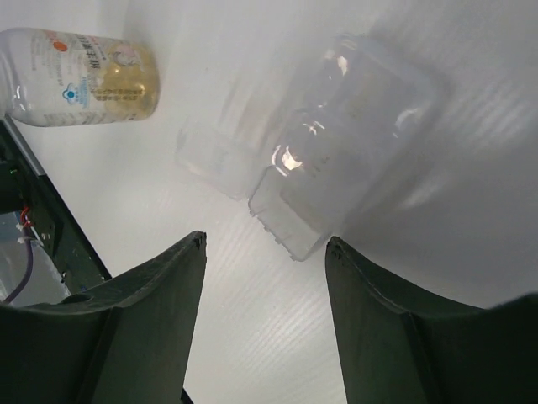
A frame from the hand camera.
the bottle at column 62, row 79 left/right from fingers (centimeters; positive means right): -10.4
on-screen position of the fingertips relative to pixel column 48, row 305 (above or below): above
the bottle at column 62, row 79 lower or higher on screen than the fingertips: higher
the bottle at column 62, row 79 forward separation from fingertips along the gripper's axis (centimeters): 7.3
